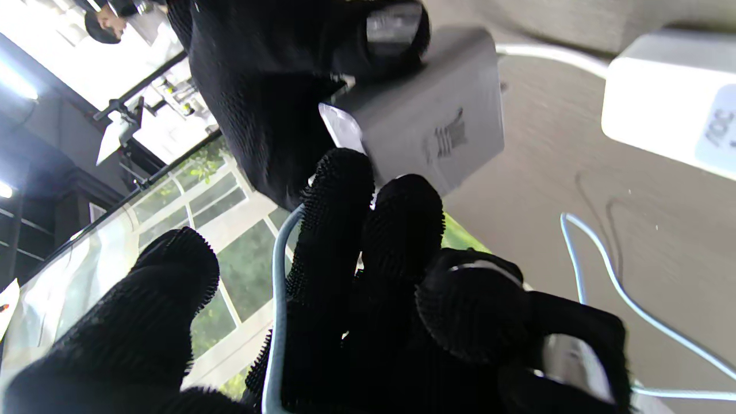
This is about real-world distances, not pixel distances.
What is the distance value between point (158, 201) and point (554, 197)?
1.04m

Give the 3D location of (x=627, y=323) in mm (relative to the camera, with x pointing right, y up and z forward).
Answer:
(277, -107, 322)

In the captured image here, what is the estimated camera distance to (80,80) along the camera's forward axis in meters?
3.00

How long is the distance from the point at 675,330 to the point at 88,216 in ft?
13.72

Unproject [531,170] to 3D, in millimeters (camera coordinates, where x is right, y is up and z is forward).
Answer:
(166, 48, 303)

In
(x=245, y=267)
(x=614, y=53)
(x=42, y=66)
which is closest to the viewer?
(x=614, y=53)

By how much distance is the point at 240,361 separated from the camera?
1.966 ft

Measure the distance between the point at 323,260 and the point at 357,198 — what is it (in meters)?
0.02

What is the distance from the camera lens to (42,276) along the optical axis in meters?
0.99

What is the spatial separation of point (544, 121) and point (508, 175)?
0.10 metres

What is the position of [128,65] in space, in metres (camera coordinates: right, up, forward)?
(-2.187, 1.466, 2.940)

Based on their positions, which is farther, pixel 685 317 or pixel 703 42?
pixel 685 317

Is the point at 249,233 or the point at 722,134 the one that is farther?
the point at 249,233

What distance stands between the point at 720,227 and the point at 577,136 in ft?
0.32

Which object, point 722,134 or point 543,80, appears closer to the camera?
point 722,134

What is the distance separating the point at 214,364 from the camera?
0.61 metres

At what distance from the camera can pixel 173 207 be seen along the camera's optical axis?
917 mm

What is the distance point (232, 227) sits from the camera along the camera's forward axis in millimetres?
794

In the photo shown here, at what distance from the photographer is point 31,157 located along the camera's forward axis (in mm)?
2967

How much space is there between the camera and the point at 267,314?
633 mm

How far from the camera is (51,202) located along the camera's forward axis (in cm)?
312.5

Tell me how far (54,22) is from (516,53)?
4.08 meters

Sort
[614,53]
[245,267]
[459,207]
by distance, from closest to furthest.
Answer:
[614,53] < [459,207] < [245,267]
